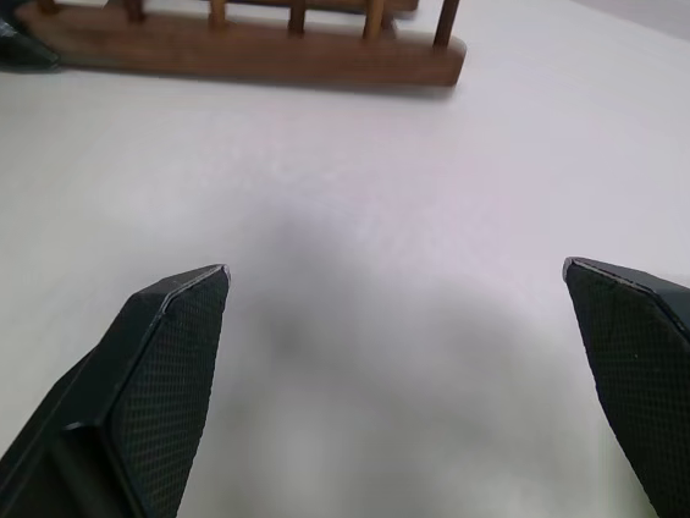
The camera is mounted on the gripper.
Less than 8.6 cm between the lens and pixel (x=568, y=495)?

No.

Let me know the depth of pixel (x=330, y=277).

Roughly 16.3 cm.

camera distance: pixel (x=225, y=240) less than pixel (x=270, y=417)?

No.

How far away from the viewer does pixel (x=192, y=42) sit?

Approximately 21.9 cm.

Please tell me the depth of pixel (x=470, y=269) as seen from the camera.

17.5 cm, roughly.

